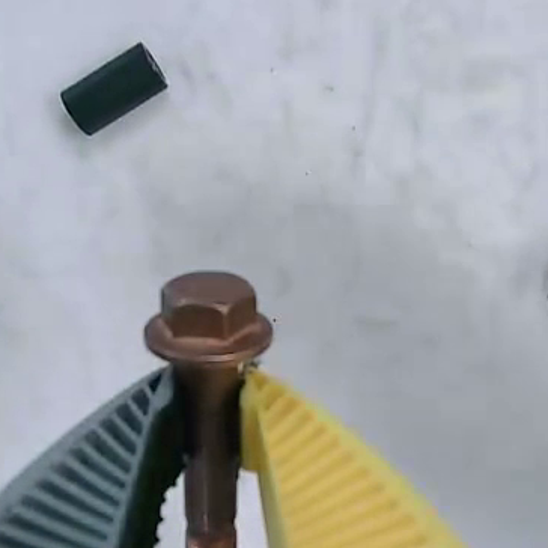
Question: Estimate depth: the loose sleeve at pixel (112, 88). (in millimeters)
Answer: 253

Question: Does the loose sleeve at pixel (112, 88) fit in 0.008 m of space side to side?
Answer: no

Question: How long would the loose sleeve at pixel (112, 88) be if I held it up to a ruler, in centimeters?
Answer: 3.8

